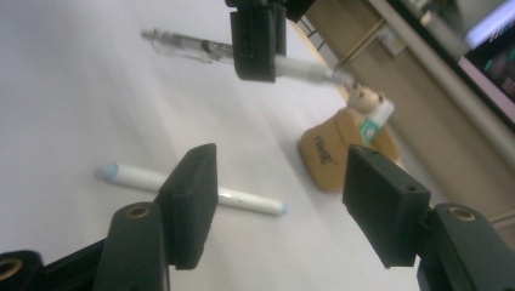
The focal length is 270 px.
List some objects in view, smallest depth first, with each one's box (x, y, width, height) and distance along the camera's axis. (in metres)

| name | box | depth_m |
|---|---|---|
| white marker | [103, 162, 186, 54] | 0.165 |
| small teddy bear | [347, 84, 38, 31] | 0.251 |
| white glue stick | [361, 98, 34, 45] | 0.272 |
| brown pen holder | [299, 109, 102, 84] | 0.279 |

